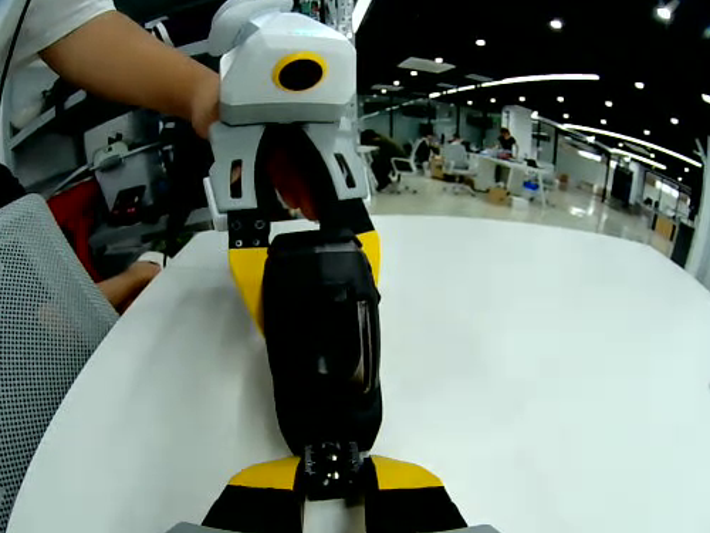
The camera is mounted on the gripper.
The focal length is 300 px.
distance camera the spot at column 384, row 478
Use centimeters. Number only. 7.9
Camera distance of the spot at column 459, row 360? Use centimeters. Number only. 19.2
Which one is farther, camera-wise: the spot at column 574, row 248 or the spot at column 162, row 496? spot at column 574, row 248
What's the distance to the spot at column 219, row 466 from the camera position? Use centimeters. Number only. 11.4
